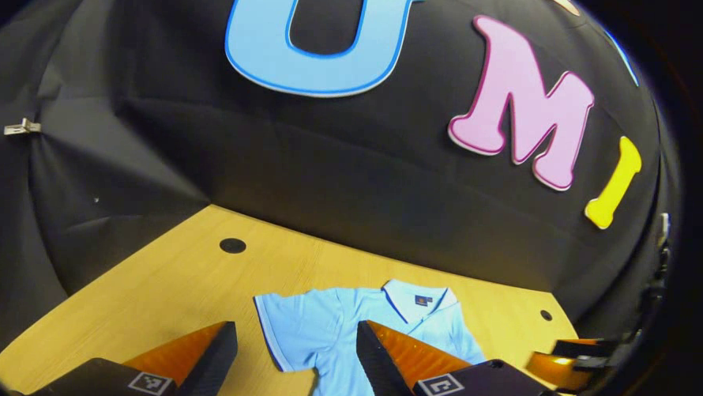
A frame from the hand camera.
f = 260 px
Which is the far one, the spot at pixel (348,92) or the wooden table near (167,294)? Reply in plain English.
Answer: That would be the spot at pixel (348,92).
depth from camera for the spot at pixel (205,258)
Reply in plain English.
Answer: The camera is 34.6 centimetres from the spot at pixel (205,258).
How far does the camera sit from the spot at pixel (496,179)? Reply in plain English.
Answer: Close to 40.6 centimetres.
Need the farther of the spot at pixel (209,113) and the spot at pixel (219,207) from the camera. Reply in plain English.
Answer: That's the spot at pixel (219,207).
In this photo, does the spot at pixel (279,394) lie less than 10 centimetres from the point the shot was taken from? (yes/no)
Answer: No.
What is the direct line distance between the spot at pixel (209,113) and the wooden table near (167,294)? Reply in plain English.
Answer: 34.7 centimetres
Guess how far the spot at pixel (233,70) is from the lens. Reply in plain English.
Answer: Maybe 33.4 centimetres.
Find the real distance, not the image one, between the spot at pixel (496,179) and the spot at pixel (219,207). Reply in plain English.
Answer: ~57.8 centimetres
